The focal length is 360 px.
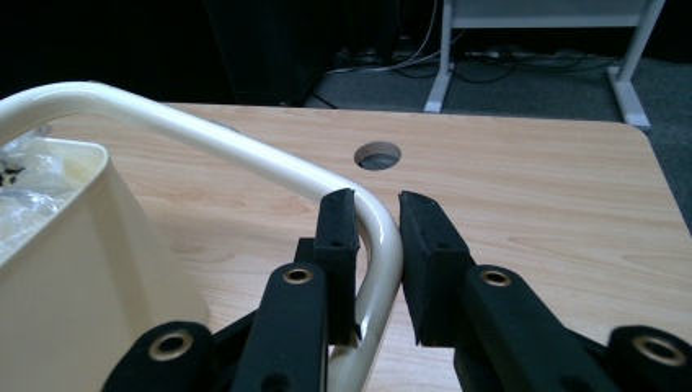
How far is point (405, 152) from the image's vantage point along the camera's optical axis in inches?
14.66

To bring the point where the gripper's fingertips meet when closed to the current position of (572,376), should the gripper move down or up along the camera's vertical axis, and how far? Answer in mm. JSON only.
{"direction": "down", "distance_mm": 18}

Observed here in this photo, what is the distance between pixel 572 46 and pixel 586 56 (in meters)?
0.086

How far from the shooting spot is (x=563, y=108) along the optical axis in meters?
1.445

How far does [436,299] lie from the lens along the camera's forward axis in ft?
0.246

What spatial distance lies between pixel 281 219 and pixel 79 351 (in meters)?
0.182

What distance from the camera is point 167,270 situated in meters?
0.217

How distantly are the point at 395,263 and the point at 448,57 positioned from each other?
5.800 ft

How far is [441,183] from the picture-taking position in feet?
1.088

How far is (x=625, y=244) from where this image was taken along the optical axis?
0.259 meters

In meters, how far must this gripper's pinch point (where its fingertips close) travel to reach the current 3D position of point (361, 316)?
0.036

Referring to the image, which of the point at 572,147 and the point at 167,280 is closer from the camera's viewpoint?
the point at 167,280

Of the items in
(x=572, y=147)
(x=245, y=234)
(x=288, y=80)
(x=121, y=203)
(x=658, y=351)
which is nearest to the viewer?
(x=658, y=351)

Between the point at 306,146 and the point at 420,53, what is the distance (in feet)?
5.480

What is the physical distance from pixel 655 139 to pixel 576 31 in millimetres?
774

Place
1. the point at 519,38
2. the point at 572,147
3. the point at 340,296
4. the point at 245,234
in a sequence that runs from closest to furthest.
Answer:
the point at 340,296
the point at 245,234
the point at 572,147
the point at 519,38

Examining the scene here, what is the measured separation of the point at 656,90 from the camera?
1.448m

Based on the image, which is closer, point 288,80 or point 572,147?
point 572,147

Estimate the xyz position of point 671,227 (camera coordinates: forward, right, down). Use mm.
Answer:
(263, 244, 24)

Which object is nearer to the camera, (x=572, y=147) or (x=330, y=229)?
(x=330, y=229)

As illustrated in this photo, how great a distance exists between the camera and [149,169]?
42.0 cm

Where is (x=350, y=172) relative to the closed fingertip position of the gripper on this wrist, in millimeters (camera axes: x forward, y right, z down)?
(250, -4, -30)

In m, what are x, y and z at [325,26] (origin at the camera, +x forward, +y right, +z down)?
(1.873, -0.104, -0.893)

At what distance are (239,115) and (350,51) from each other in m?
1.798

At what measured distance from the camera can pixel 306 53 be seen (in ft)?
5.568

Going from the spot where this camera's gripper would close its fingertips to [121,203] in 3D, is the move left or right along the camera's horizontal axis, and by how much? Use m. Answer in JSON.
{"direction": "left", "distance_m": 0.121}

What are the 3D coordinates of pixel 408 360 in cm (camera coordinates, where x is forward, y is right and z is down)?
(22.3, 4.0, 10.4)
